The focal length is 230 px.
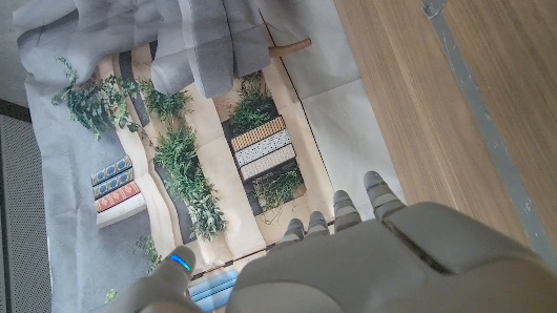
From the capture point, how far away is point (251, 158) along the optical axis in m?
0.504

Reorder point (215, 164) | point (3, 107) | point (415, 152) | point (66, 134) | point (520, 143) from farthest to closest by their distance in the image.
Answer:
point (3, 107)
point (66, 134)
point (215, 164)
point (415, 152)
point (520, 143)

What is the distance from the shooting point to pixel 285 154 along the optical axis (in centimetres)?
49.4

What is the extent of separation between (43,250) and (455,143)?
1.549m

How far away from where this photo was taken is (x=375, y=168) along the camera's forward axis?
1.519 ft

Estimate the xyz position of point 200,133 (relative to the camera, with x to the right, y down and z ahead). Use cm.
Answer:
(-17.6, -4.4, 52.8)

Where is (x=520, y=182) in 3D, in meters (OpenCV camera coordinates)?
(0.191, 0.019, 0.183)

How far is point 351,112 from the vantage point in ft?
1.607

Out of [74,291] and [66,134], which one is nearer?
[74,291]

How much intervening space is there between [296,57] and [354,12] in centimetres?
14.8

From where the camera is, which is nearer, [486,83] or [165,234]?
[486,83]

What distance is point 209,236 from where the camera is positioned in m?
0.518

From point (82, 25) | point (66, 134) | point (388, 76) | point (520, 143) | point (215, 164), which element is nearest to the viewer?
point (520, 143)

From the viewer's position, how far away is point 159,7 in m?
0.681

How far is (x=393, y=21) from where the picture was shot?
1.039 feet

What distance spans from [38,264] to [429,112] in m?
1.523

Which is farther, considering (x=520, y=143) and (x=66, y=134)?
(x=66, y=134)

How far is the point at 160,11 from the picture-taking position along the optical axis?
0.677 m

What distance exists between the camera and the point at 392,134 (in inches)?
16.59

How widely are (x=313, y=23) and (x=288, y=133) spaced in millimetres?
254

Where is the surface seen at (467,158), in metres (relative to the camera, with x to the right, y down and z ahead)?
(0.192, 0.002, 0.239)

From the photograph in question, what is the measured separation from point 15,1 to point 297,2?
0.995 meters

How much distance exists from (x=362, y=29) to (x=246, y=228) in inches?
16.35
